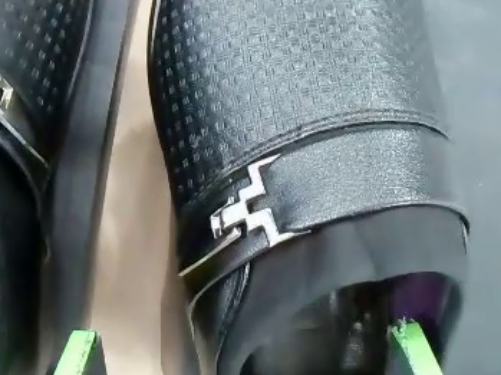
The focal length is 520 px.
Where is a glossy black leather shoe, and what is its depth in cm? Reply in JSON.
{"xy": [295, 89], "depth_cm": 13.9}
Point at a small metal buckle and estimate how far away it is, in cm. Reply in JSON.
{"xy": [234, 220], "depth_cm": 13.4}
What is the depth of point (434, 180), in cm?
12.5
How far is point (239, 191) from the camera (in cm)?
13.6
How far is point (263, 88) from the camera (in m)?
0.142
